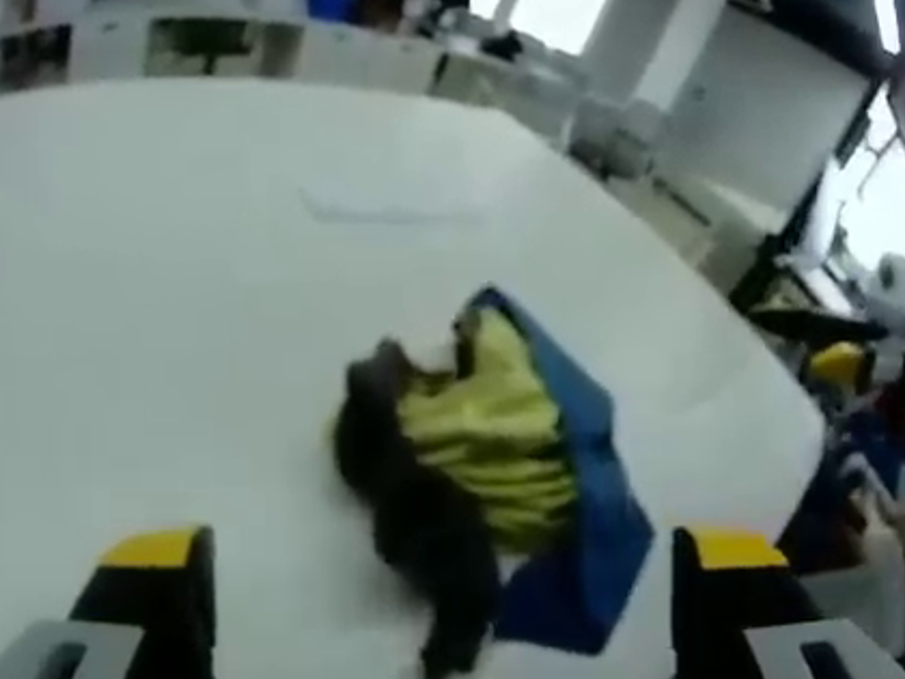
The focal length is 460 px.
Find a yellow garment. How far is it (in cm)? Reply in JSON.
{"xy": [485, 427], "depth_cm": 27.9}
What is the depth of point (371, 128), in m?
0.776
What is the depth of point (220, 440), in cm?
27.9
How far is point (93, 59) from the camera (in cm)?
131.3
